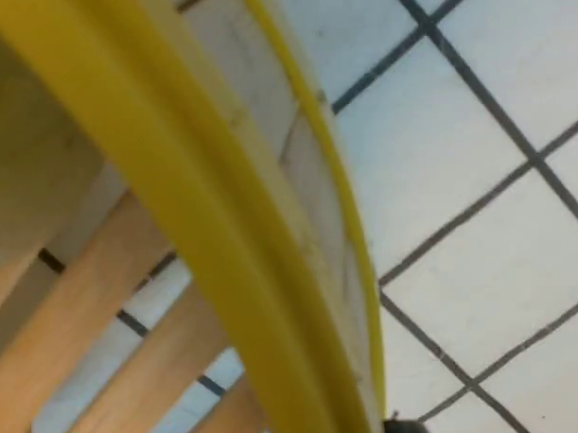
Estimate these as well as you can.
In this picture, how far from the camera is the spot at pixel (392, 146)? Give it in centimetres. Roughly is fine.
19cm
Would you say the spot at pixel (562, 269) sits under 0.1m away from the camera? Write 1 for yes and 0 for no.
0
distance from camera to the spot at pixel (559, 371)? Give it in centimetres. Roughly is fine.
22cm
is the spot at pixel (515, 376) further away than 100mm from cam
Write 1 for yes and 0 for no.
1
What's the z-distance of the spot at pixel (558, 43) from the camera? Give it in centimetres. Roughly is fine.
18cm
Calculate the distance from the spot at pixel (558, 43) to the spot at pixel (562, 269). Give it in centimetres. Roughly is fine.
6cm
